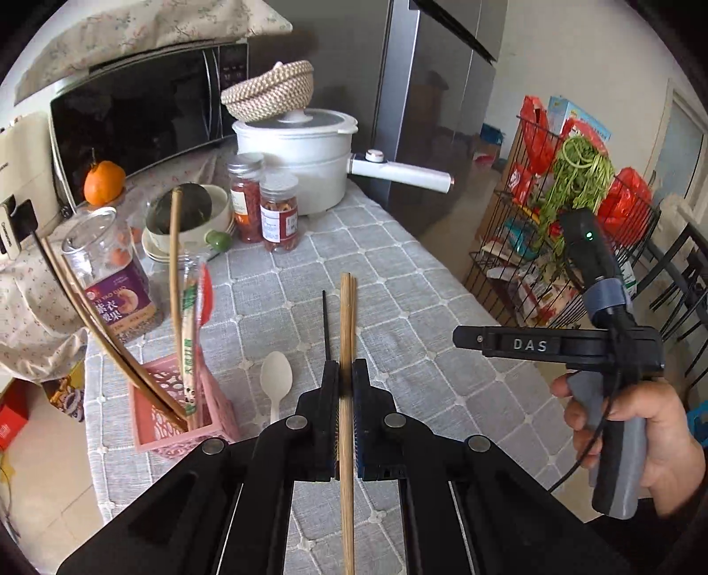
Do you have the pink basket in sight? Return JSON.
Answer: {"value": true}
is there a white pot here
Return JSON.
Answer: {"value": true}
Let me know the depth of the spot at pixel (388, 512). Use m. Return JSON.
Answer: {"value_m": 0.199}
At which pixel can you see a black chopstick, and how far away, in m? Return JSON.
Answer: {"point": [326, 327], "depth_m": 0.346}
Give a pixel on a nut jar, and its distance along the optical axis in m. Return JSON.
Answer: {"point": [115, 274], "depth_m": 0.226}
camera distance: the spot at pixel (172, 141) less than the spot at pixel (217, 296)? Return JSON.
Answer: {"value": false}
